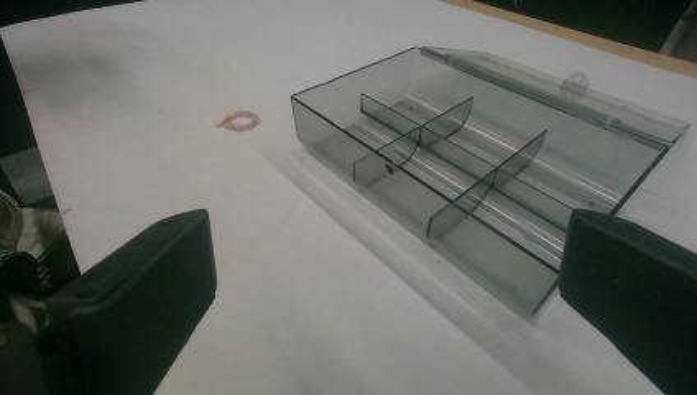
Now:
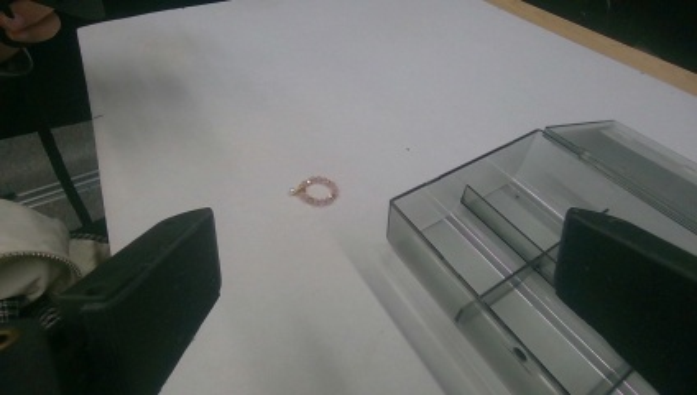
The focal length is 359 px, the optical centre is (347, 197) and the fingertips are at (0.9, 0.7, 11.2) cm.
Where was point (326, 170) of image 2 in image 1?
[247, 106]
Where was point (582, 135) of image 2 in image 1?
[453, 53]
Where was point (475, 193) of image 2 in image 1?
[372, 99]
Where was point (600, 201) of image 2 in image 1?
[467, 94]
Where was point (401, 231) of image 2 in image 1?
[306, 120]
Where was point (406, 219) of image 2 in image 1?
[308, 108]
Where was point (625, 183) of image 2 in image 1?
[484, 75]
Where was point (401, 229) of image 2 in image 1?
[305, 117]
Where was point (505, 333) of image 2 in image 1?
[380, 158]
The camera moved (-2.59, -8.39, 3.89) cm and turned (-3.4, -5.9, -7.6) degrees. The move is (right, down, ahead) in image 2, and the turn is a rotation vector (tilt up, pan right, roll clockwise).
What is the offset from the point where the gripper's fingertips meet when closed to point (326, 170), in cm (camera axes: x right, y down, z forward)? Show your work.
Match in image 1: (247, 106)
Lens distortion: small
With the camera's turn undone = (247, 106) rotated by (3.4, 5.9, 7.6) degrees = (298, 75)
Shift in y = 75 - 170 = -95 px
Pixels from centre = 75 - 197 = -122 px
Depth = (focal length · move down - pixels from centre · move ahead) / shift = (359 · (-8.39) - (-122) · 3.89) / (-95) = (-3012.01 - (-474.58)) / (-95) = -2537.43 / (-95) = 26.7 cm
Right of the camera = (x - centre x) · depth / focal length = (326 - 347) · 26.7 / 359 = -1.6 cm
Down from the camera = (y - centre y) · depth / focal length = (170 - 197) · 26.7 / 359 = -2.0 cm
Offset = (right, down, depth) - fingertips = (-1.6, -2.0, 26.7) - (0.9, 0.7, 11.2) = (-2.5, -2.7, 15.5) cm
Between the fingers? no
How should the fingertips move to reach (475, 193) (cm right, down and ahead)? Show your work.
Match in image 1: (372, 99)
Lens distortion: small
With the camera's turn undone = (372, 99) rotated by (3.4, 5.9, 7.6) degrees = (425, 81)
Shift in y = 81 - 193 = -112 px
Pixels from centre = 81 - 197 = -116 px
Depth = (focal length · move down - pixels from centre · move ahead) / shift = (359 · (-8.39) - (-116) · 3.89) / (-112) = (-3012.01 - (-451.24)) / (-112) = -2560.77 / (-112) = 22.9 cm
Right of the camera = (x - centre x) · depth / focal length = (475 - 347) · 22.9 / 359 = 8.2 cm
Down from the camera = (y - centre y) · depth / focal length = (193 - 197) · 22.9 / 359 = -0.3 cm
Offset = (right, down, depth) - fingertips = (8.2, -0.3, 22.9) - (0.9, 0.7, 11.2) = (7.3, -1.0, 11.7) cm
Between the fingers? no
